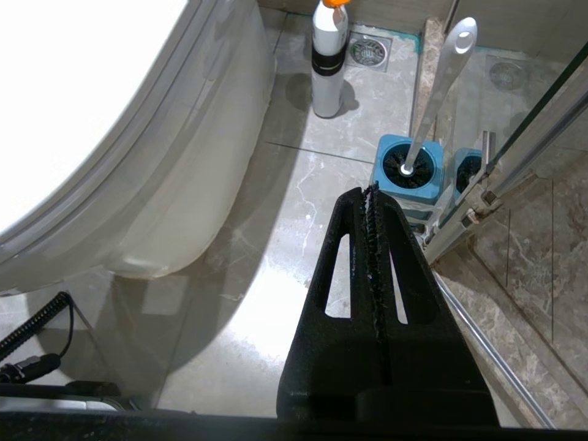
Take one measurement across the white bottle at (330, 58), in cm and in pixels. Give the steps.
Actual size ≈ 6.3 cm
Opposite edges: (311, 57), (345, 59)
Size in the image = √((345 − 311)² + (59 − 57)²) = 34 px
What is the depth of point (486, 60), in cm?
92.3
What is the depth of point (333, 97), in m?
0.804
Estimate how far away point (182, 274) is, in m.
0.713
